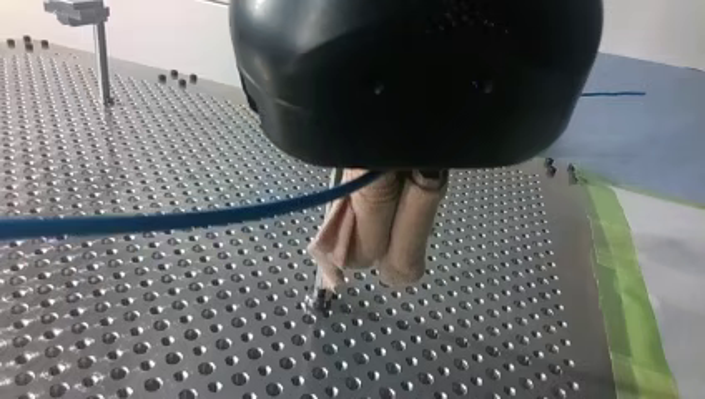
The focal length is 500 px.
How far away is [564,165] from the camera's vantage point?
0.66 metres

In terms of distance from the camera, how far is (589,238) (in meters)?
0.50

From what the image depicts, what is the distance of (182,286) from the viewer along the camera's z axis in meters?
0.35

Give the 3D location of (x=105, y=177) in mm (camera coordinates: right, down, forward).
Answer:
(-225, -34, 452)

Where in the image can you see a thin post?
(321,293)

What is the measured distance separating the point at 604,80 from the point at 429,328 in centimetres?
87.3

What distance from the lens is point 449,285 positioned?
394 mm

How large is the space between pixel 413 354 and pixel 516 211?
253 millimetres

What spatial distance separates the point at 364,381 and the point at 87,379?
0.15 meters

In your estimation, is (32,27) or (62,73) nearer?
(62,73)

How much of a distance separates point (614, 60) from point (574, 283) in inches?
33.20

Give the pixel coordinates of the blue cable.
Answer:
(167, 220)

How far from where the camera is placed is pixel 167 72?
0.72 metres

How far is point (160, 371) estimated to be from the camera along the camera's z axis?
0.28m

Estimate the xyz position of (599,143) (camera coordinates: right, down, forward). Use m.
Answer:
(0.357, -0.106, 0.752)

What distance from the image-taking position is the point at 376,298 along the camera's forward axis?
36.9 centimetres

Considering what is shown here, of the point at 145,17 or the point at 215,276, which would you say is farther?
the point at 145,17

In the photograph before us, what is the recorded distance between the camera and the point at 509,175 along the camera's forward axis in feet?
1.97

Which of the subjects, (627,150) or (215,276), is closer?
(215,276)
